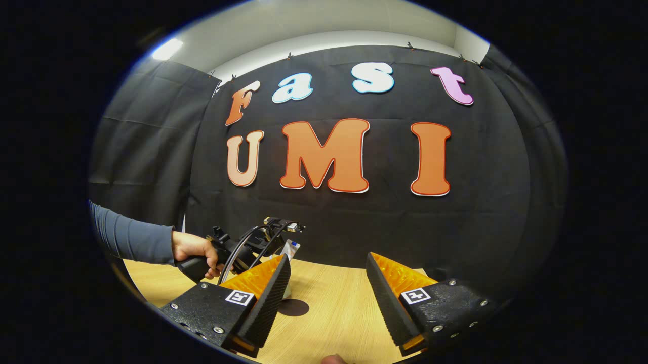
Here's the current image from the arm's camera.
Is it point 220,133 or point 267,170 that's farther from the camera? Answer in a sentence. Of point 220,133 and point 267,170, the camera is farther from point 220,133.
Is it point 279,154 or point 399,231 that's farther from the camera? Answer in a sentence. Of point 279,154 and point 399,231, the camera is farther from point 279,154.
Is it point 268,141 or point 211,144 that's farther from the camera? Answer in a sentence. Of point 268,141 and point 211,144, the camera is farther from point 211,144.
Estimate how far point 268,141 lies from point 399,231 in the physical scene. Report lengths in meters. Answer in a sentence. A straight line from point 399,231 to point 268,141 would be 0.699 m long.
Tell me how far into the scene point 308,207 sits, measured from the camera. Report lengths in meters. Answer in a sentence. The picture puts point 308,207 at a depth of 0.633 m.
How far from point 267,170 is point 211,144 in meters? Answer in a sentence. Taking depth into account, point 211,144 and point 267,170 are 0.528 m apart.
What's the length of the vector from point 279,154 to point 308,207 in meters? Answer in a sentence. The straight-line distance between point 279,154 and point 308,207 is 0.283 m.
